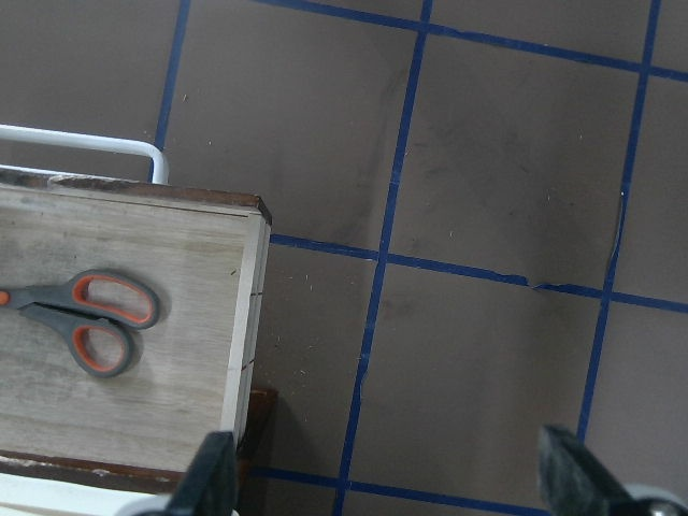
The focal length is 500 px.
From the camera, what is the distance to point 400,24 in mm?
508

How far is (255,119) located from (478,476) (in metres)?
0.435

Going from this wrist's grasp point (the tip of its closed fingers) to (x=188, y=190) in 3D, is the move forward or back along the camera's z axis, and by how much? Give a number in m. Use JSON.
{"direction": "forward", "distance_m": 0.174}

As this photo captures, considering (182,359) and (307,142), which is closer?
(182,359)

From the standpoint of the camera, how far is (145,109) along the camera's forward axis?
0.504 metres

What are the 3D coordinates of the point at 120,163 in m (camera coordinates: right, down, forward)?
(-0.227, -0.097, 0.505)

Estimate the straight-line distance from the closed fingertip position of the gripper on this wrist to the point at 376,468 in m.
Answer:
0.391

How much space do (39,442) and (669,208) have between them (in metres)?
0.619

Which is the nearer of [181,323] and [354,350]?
[181,323]

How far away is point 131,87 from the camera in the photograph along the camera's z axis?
50.3 centimetres

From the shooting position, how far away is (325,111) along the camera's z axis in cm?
50.8

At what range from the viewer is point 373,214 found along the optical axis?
51.2cm

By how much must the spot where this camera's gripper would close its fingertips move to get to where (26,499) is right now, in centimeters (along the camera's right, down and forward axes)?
(-19.2, 7.8, 11.9)

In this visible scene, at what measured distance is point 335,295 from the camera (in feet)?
1.681

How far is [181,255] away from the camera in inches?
15.49

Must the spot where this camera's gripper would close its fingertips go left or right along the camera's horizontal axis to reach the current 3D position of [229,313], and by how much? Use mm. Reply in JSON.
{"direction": "left", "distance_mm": 103}

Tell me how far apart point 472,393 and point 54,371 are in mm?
384

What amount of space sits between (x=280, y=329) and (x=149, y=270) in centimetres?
16.1

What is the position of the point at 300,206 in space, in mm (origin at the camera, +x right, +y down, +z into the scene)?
(-46, -54, 510)

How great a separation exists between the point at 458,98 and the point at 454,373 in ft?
0.929

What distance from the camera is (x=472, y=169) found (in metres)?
0.513

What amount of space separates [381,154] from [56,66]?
13.35 inches

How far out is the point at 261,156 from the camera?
50.8 cm

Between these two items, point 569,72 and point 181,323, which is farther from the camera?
point 569,72

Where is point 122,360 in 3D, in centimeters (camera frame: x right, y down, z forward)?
(-16.9, 7.6, 37.7)
